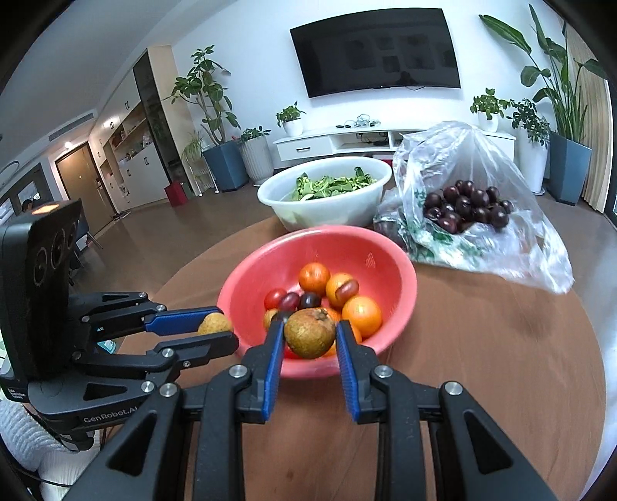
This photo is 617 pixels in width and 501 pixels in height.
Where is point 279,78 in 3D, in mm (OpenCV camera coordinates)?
(-283, -1803, 1701)

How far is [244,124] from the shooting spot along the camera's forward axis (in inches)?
83.41

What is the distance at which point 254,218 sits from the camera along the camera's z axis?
68.55 inches

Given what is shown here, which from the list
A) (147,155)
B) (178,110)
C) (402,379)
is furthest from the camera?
(147,155)

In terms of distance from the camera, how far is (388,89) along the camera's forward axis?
1503 mm

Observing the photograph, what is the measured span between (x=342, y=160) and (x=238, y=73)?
2.331 metres

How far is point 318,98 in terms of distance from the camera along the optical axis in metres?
1.767

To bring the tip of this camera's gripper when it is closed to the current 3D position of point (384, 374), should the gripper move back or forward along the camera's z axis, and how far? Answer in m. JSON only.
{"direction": "back", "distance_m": 0.052}

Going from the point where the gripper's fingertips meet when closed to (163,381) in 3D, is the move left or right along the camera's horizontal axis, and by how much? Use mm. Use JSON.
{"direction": "left", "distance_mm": 75}

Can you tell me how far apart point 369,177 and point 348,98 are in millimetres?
1840

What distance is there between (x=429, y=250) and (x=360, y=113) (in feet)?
6.669

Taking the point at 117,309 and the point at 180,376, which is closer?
the point at 117,309

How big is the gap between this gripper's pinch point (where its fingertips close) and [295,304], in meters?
0.117

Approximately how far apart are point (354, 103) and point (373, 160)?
1812mm

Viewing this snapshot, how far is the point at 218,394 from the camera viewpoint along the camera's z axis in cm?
6.6

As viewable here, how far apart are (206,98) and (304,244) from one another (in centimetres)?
271.3

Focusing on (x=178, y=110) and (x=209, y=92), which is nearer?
(x=209, y=92)

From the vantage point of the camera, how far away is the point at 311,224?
35.1cm

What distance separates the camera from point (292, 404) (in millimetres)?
189

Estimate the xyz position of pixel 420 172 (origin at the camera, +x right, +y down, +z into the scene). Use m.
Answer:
(0.155, -0.133, 0.284)

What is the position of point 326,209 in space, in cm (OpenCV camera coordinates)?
(2.3, -8.1, 32.1)

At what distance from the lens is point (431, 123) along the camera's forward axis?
1.497 metres

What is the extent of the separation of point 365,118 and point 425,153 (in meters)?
1.873

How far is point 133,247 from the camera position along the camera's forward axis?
215.3cm

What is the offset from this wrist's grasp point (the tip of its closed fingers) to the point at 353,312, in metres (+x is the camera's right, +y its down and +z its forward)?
(0.039, 0.005, 0.084)

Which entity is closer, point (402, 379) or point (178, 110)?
point (402, 379)

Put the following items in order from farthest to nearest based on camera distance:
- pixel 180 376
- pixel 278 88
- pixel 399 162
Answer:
pixel 278 88 → pixel 399 162 → pixel 180 376
